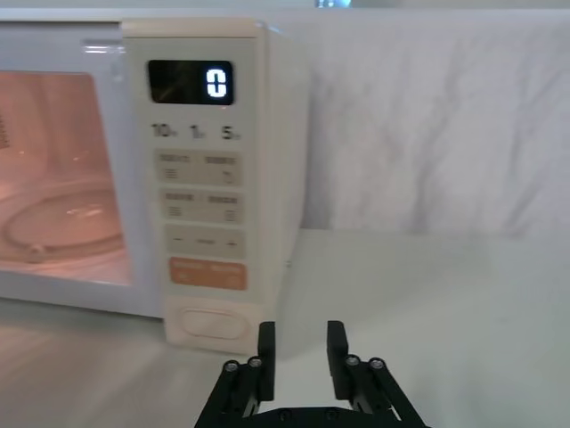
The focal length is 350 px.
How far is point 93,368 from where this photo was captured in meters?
0.277

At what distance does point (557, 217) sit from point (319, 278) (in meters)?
0.368

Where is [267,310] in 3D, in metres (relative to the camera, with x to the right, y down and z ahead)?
(-0.014, 0.078, 0.290)

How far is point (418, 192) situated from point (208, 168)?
37.1cm

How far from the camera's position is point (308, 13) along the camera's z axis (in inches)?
16.86

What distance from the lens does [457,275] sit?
0.415 metres

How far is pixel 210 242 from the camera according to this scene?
244 millimetres

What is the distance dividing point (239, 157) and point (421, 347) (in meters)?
0.232

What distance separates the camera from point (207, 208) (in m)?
0.233

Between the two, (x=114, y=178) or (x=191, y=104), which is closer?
(x=191, y=104)

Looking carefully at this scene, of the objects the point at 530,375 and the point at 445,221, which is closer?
the point at 530,375

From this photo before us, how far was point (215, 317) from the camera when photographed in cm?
27.1

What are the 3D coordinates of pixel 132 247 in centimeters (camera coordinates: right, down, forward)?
(-11.1, 2.3, 25.6)

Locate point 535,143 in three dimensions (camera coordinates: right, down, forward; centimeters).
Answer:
(33.0, -9.6, 45.5)

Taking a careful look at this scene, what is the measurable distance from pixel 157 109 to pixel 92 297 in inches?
7.44

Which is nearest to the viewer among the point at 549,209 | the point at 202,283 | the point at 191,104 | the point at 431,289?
the point at 191,104

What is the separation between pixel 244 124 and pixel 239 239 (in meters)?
0.077

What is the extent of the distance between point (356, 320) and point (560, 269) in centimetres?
28.8

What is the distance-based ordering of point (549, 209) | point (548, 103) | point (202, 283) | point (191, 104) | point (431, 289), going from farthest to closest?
point (549, 209) → point (548, 103) → point (431, 289) → point (202, 283) → point (191, 104)

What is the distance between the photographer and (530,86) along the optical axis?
42.8cm

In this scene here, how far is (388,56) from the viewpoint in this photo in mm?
433

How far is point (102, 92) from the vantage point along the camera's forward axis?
0.211m

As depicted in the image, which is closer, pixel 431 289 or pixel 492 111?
pixel 431 289
